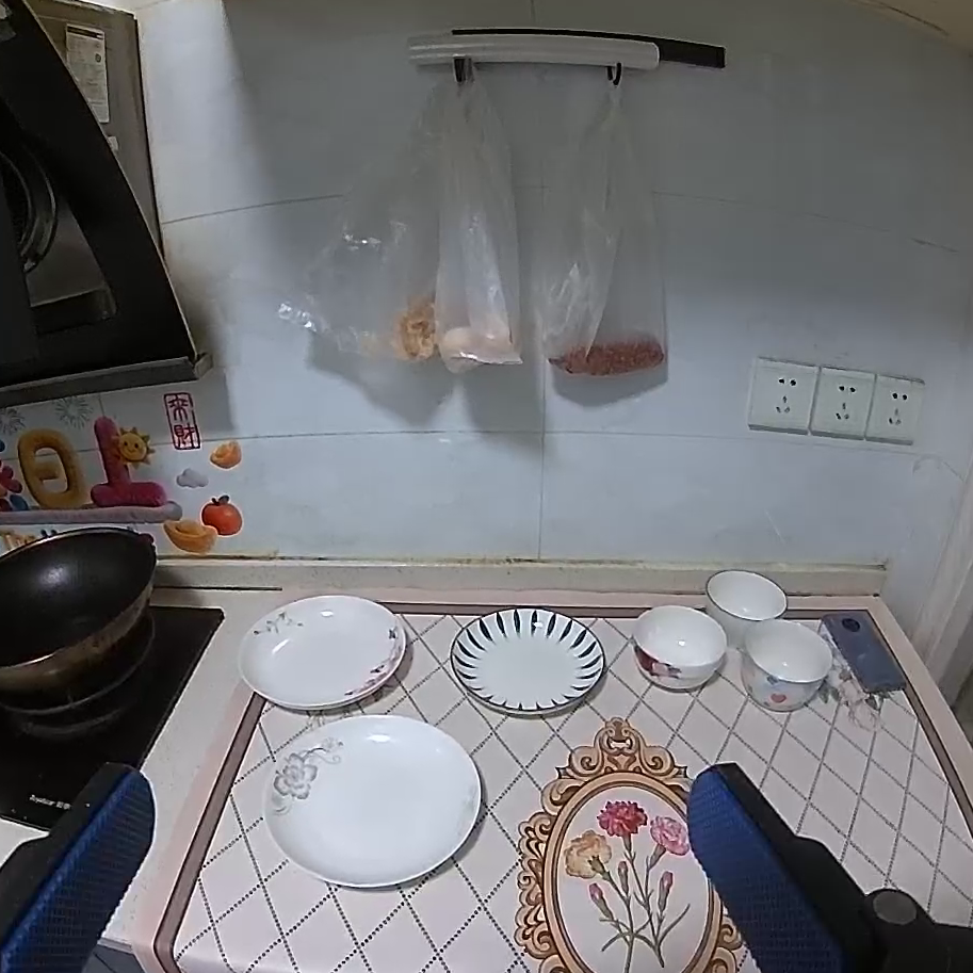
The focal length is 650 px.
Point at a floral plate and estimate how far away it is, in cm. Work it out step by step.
Pixel: (323, 651)
Edges: (239, 654), (405, 654)
Size in pixels = 405 - 239 = 166 px
True size: about 20.9 cm
Distance from the camera = focal length * true size / size in pixels = 650 * 20.9 / 166 = 81.8 cm
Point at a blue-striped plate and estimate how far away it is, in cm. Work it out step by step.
Pixel: (528, 659)
Edges: (449, 662), (606, 662)
Size in pixels = 606 - 449 = 157 px
True size: about 19.3 cm
Distance from the camera = focal length * true size / size in pixels = 650 * 19.3 / 157 = 79.9 cm
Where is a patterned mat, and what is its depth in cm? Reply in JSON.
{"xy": [787, 739], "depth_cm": 63.6}
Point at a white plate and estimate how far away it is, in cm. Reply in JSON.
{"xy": [373, 799], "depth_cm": 62.5}
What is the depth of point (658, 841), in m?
0.55
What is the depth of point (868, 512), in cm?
77.2
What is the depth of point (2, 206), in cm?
43.7
